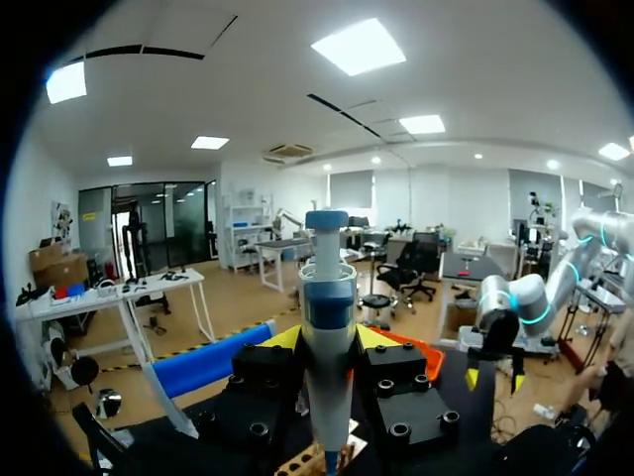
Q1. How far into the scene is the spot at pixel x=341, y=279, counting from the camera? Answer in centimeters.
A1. approximately 8.5 centimeters

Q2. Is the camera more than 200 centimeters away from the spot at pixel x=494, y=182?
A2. yep

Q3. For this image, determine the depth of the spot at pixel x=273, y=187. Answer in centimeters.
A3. approximately 526.4 centimeters

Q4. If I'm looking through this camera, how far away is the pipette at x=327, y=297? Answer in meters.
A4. approximately 0.079 meters

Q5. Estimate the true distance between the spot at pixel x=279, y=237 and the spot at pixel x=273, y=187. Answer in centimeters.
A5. approximately 134.1 centimeters

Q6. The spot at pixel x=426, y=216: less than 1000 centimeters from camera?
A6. yep

